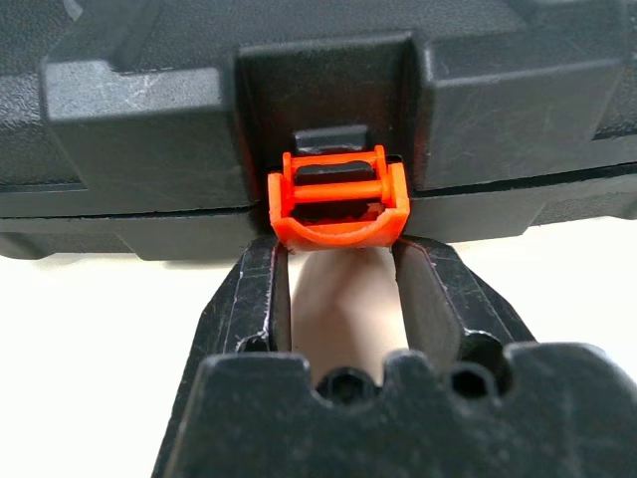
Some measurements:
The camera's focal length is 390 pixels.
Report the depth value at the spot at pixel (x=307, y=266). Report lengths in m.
0.125 m
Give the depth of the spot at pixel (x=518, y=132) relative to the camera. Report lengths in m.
0.071 m
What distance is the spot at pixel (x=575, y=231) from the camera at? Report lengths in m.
0.118 m
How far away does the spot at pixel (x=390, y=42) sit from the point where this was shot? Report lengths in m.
0.067 m
